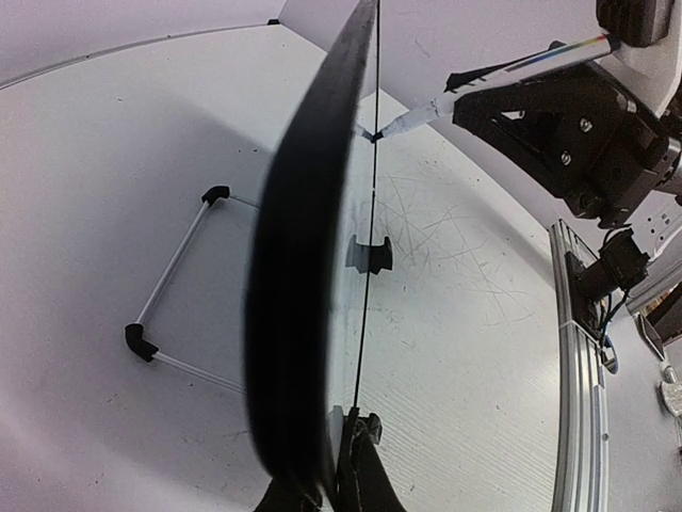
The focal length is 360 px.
Prompt: If I'm looking through this camera, how far away is the spot at pixel (164, 27)?
Response: approximately 44.4 cm

Prompt: Say the depth of the spot at pixel (372, 386).
Response: approximately 25.9 cm

Prompt: Tell me the distance from the viewpoint to the spot at pixel (508, 372).
Response: approximately 34.0 cm

Prompt: The spot at pixel (624, 409) — depth?
Response: approximately 42.5 cm

Prompt: depth of the spot at pixel (109, 115)
Response: approximately 29.9 cm

Prompt: Estimate the true distance between the spot at pixel (164, 27) and the spot at pixel (372, 386).
Response: approximately 55.9 cm

